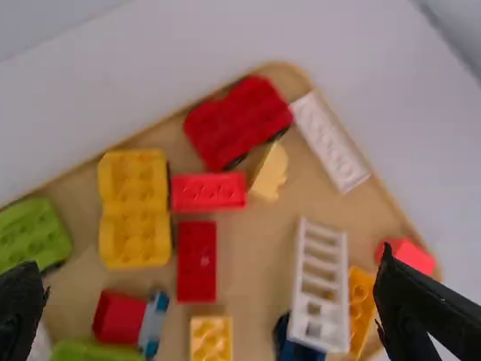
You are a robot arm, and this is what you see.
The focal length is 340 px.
[request] So how far away from us is the yellow brick at (209, 339) in this picture (inches)?
[reply] The yellow brick at (209, 339) has a depth from the camera of 10.3 in.
[request] Let me know whether the red brick at (198, 262) exceeds 2 in in width. Answer yes or no.
[reply] no
[request] Measure the red brick at (198, 262) for me, longest side. I need it in inches.
[reply] A ruler laid along the red brick at (198, 262) would read about 2.5 in.
